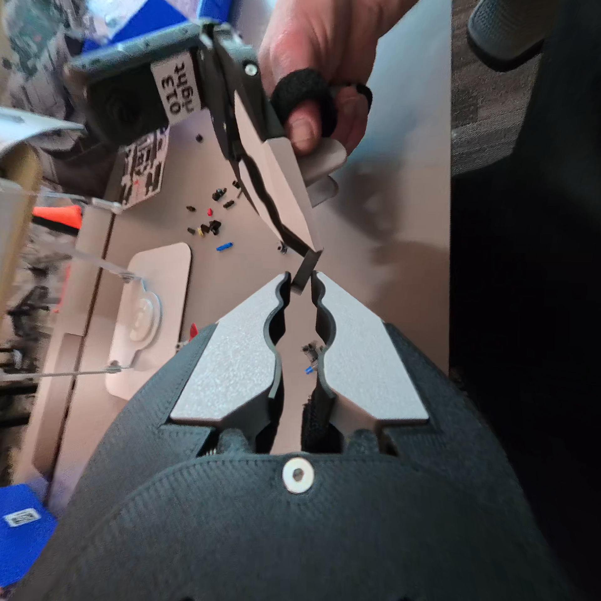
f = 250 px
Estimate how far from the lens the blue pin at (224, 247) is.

30.9 cm

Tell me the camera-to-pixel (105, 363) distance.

41.5 cm

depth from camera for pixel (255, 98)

13.3 cm

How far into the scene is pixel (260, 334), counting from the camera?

8.9 cm

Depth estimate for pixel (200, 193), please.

36.6 cm

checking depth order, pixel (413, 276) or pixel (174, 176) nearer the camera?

pixel (413, 276)

